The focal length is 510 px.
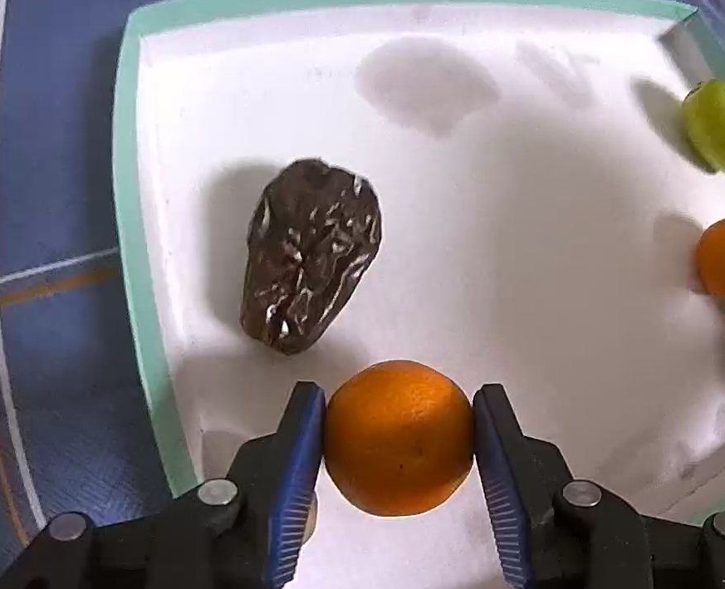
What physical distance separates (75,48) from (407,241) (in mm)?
157

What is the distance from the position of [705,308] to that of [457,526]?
144 mm

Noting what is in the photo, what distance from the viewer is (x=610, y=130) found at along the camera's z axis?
0.669 ft

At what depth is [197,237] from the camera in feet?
0.519

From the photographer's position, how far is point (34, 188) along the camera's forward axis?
153mm

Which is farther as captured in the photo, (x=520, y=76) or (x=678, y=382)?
(x=520, y=76)

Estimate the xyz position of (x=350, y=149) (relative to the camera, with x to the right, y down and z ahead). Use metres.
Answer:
(-0.004, -0.052, 0.177)

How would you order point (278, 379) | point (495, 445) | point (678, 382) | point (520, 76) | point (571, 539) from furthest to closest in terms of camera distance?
point (520, 76), point (678, 382), point (278, 379), point (495, 445), point (571, 539)

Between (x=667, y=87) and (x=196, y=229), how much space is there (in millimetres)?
244

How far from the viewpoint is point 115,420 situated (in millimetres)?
141

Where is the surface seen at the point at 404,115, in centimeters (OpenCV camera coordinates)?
(1.6, -6.8, 18.5)

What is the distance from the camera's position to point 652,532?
0.068 meters

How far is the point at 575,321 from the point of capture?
17.5 cm

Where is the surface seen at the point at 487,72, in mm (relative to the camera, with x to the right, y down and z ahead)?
(53, -94, 199)

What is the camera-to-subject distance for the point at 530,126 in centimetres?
19.5

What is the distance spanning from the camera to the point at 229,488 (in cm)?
7.9

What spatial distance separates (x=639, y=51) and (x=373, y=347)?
0.220 metres

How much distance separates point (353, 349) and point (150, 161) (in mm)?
92

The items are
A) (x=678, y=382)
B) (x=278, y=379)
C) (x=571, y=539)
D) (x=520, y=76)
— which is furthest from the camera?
(x=520, y=76)

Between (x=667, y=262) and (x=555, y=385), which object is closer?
(x=555, y=385)

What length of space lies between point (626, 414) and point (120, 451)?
17.6 centimetres

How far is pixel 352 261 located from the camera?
140 mm
